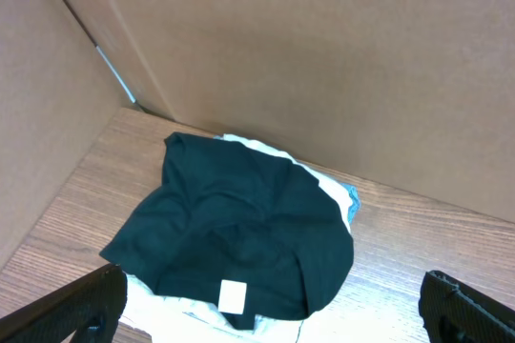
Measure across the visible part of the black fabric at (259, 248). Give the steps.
Actual span ≈ 25.9 cm
Edges: (156, 188), (336, 293)
Span in the image = √((336 − 156)² + (293 − 188)²) = 208 px
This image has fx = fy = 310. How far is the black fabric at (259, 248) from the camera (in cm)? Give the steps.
Distance from the camera = focal length × actual span ÷ span in the image = 310 × 25.9 ÷ 208 = 38.6 cm
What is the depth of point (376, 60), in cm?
30.4
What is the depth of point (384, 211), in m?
0.511
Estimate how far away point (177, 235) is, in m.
0.376
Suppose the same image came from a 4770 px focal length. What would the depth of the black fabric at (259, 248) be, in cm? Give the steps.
Distance from the camera = focal length × actual span ÷ span in the image = 4770 × 25.9 ÷ 208 = 594.0 cm
